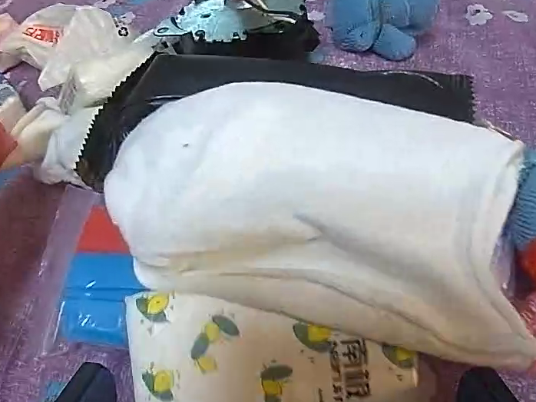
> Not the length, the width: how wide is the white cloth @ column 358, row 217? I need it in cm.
about 5.6 centimeters
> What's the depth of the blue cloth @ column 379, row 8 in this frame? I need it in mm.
about 221 millimeters
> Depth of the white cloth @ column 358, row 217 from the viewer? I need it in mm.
about 103 millimeters
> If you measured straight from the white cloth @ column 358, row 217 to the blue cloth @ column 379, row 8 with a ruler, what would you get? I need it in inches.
about 6.6 inches
